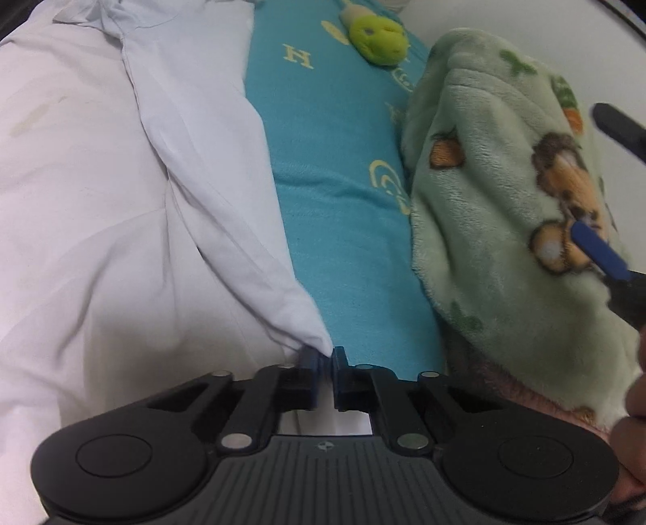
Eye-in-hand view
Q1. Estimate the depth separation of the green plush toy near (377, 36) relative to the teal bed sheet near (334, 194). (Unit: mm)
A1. 175 mm.

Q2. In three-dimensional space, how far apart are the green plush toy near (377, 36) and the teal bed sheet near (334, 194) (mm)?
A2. 432 mm.

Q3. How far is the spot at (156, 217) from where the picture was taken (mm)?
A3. 136 mm.

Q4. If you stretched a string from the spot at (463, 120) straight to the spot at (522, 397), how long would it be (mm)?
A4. 273 mm.

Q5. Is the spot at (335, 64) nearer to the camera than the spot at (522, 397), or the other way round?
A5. The spot at (522, 397).

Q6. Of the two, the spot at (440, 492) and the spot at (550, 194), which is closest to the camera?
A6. The spot at (440, 492).

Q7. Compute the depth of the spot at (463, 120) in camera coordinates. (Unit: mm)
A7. 252 mm.

